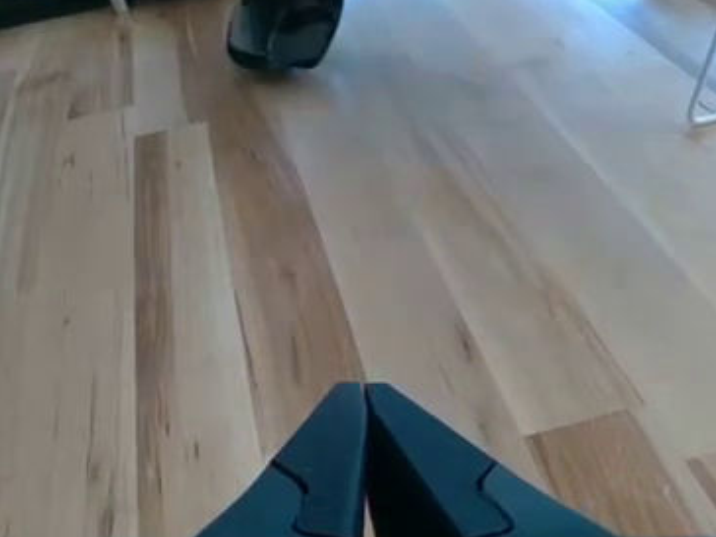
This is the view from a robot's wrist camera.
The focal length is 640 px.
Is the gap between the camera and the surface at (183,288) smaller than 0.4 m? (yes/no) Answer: yes
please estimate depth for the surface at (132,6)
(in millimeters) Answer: 518 mm, roughly.
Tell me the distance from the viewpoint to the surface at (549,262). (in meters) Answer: Somewhere near 0.275 m.
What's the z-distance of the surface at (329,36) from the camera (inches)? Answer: Somewhere near 15.7 in.
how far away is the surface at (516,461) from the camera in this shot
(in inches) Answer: About 8.3 in from the camera.
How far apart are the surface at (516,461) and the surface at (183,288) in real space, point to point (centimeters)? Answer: 15.6 cm
